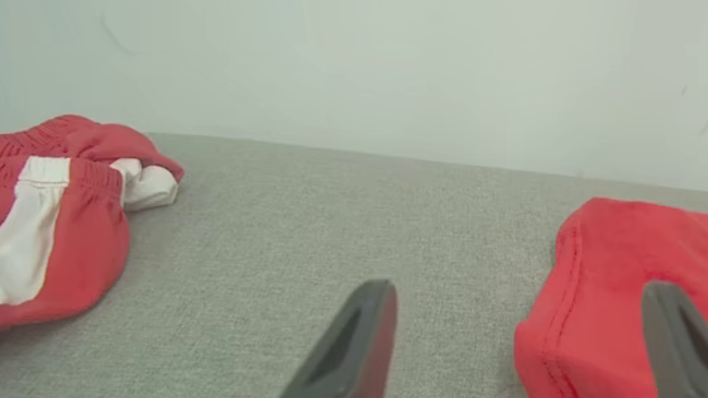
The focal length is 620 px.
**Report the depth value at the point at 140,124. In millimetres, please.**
690 mm

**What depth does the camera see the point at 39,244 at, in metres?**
0.299 m

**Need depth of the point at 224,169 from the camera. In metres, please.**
0.429 m

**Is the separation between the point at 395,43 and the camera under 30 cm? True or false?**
false

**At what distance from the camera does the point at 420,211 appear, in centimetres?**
36.7 cm

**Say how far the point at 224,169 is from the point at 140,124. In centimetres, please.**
29.6 cm

